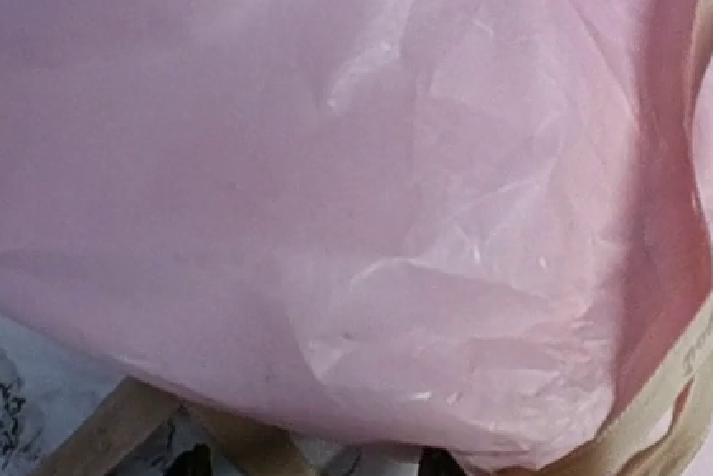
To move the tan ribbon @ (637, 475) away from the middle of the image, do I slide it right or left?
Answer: Right
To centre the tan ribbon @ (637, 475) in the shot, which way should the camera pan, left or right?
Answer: Right
